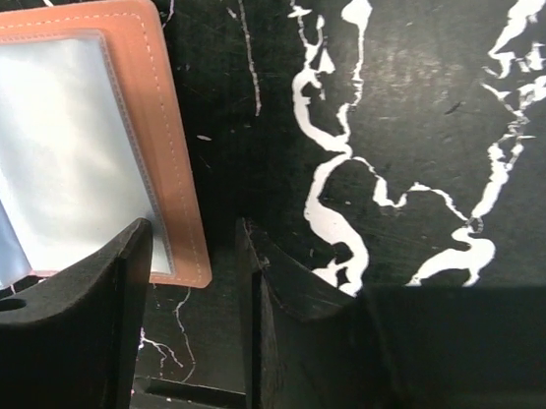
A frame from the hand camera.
TCP to the card holder at (164,85) along tool axis: 2.1 centimetres.
